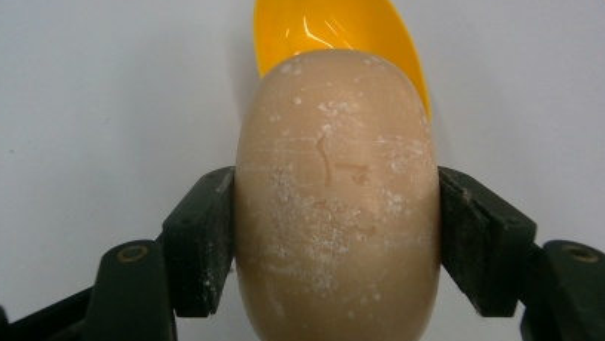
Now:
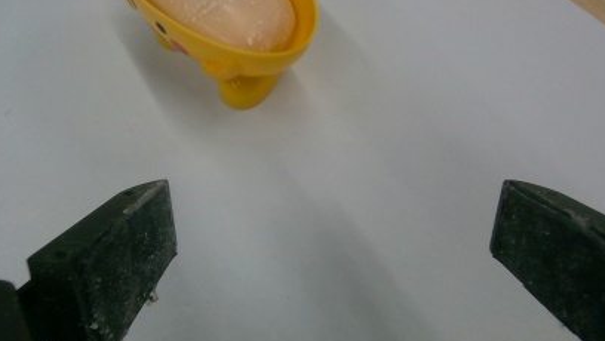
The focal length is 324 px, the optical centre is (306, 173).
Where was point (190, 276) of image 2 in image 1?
[240, 327]
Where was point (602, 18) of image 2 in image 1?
out of view
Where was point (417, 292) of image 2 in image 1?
out of view
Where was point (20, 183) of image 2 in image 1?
[111, 196]
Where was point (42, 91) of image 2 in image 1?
[141, 104]
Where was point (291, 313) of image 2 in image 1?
out of view
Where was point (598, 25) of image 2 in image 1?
out of view
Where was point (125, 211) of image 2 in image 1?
on the gripper
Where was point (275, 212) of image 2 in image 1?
hidden
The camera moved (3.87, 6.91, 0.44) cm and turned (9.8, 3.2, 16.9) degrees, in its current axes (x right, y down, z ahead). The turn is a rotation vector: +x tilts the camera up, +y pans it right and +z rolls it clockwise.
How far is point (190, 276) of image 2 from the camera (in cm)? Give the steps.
In image 1: (240, 327)
Lens distortion: small
With the camera's turn undone = (240, 327) rotated by (-9.8, -3.2, -16.9) degrees = (275, 421)
Parallax in y = 421 - 276 = 145 px
Pixels from centre = 421 - 173 = 248 px
Depth = (focal length * move down - pixels from centre * move ahead) / parallax = (324 * 6.91 - 248 * 0.44) / 145 = (2238.84 - 109.12) / 145 = 2129.72 / 145 = 14.7 cm
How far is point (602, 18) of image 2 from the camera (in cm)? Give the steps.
In image 1: out of view, so can't triangulate
Depth: about 22.2 cm
